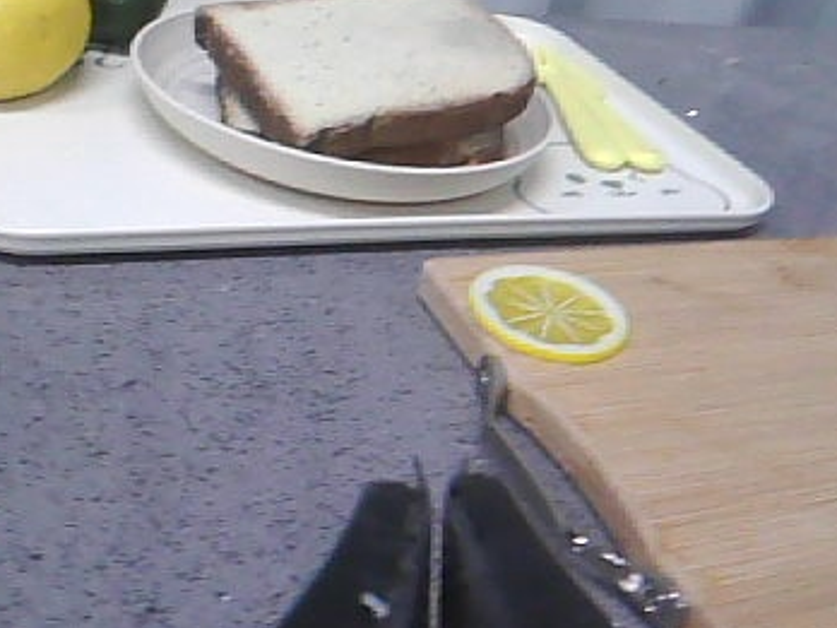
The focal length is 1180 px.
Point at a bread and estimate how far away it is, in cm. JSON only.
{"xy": [352, 70], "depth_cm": 50.7}
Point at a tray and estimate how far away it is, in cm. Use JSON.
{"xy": [75, 167], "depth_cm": 48.3}
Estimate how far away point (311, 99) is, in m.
0.487
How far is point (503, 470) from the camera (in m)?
0.363
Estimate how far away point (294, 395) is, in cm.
38.3
